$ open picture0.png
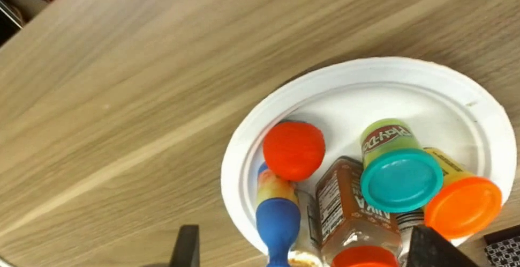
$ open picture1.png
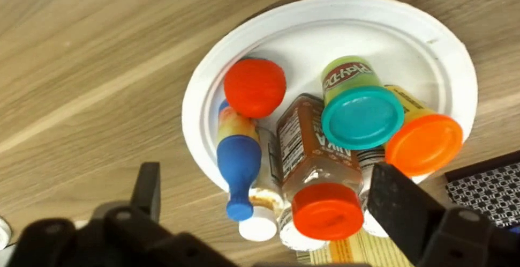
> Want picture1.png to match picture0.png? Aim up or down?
Up.
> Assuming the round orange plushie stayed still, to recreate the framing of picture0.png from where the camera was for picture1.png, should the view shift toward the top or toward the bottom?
Toward the top.
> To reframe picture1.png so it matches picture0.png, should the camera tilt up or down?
Up.
